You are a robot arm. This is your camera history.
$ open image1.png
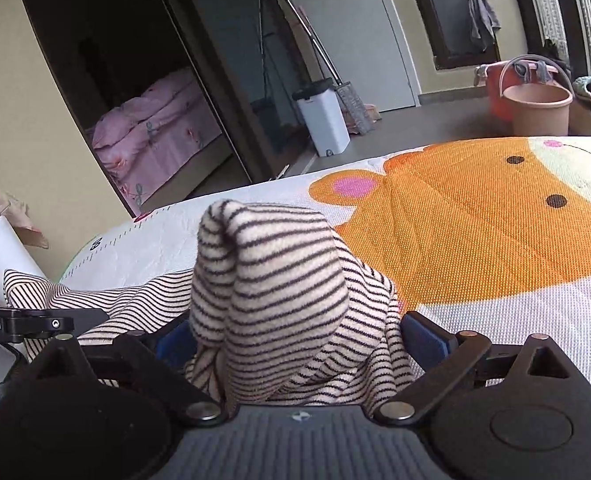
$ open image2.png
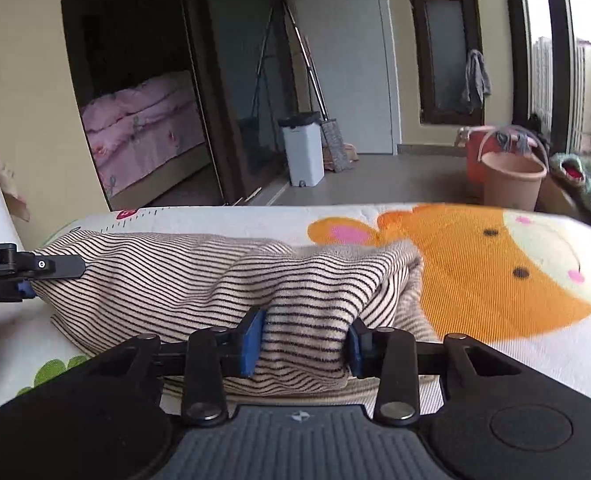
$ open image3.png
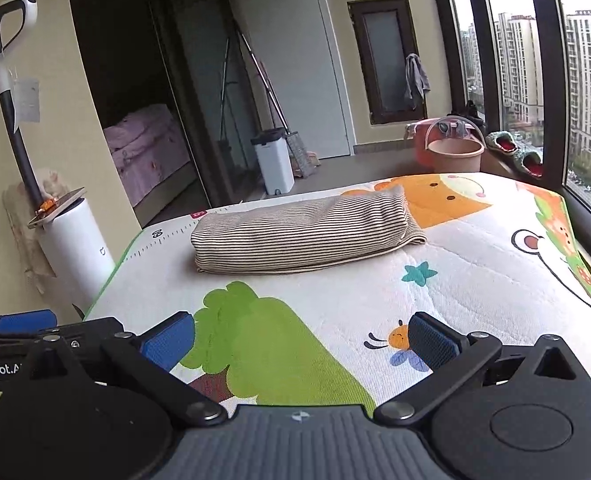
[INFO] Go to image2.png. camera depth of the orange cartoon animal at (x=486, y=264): 0.23 m
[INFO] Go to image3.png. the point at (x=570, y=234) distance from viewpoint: 0.55 m
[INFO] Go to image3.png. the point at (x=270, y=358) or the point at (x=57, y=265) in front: The point at (x=270, y=358)
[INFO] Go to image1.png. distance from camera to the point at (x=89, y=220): 0.72 m
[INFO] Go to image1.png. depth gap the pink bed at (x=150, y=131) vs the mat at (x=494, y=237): 1.42 m
